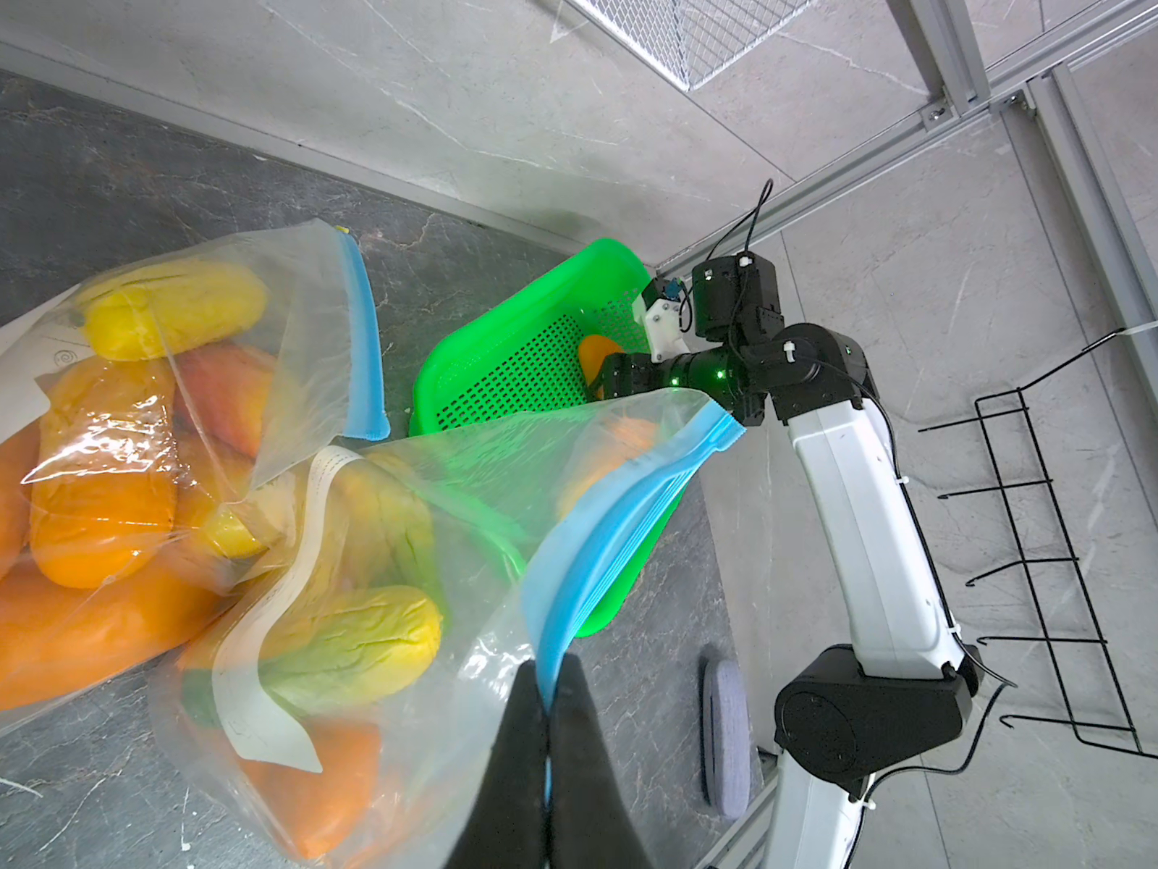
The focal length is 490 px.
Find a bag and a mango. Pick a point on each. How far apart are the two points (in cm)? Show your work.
Bag: pixel (74, 478), depth: about 21.3 cm
Mango: pixel (171, 305), depth: about 24.2 cm
Gap across the image: about 7.9 cm
Depth gap = 24.2 - 21.3 = 2.9 cm
Distance = sqrt(gap across the image^2 + depth gap^2) = sqrt(7.9^2 + 2.9^2) = 8.4 cm
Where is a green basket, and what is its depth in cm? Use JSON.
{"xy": [504, 366], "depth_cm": 53.2}
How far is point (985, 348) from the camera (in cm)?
56.0
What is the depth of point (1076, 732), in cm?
50.1
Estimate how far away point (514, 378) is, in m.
0.537
